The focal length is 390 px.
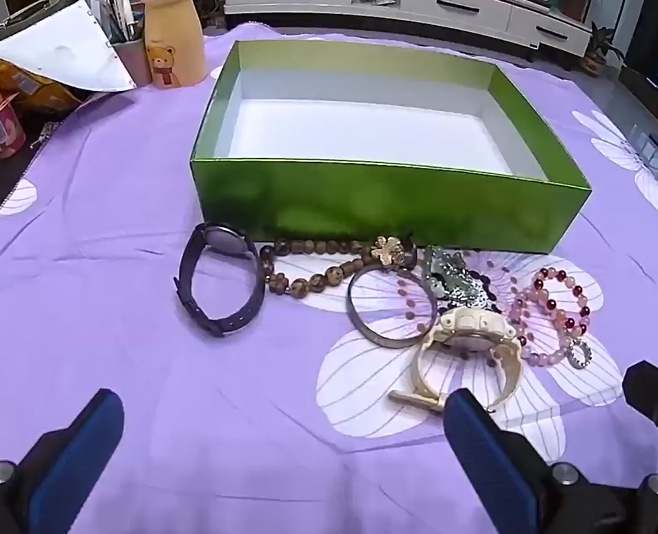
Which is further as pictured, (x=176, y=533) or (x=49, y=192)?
(x=49, y=192)

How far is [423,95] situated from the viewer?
389 millimetres

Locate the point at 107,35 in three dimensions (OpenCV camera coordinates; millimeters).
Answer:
(-272, -304, 373)

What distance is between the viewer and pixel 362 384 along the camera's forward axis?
8.49 inches

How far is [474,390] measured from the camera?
0.718 ft

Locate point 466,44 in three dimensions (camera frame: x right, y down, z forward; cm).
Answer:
(77.3, -118.9, 175.5)

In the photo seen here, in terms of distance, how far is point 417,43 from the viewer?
1.667 metres

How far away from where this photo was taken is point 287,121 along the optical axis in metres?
0.365

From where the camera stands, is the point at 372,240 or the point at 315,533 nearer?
the point at 315,533

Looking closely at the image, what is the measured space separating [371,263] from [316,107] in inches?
8.15

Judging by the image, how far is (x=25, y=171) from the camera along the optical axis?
11.92 inches

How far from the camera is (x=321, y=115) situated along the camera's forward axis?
374 mm

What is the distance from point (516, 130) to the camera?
0.333 m

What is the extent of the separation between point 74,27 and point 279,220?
410mm

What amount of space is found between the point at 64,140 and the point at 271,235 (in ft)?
0.917

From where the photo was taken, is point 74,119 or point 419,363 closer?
point 419,363

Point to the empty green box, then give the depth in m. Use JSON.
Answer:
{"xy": [390, 199], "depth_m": 0.242}

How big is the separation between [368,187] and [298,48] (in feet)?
0.679
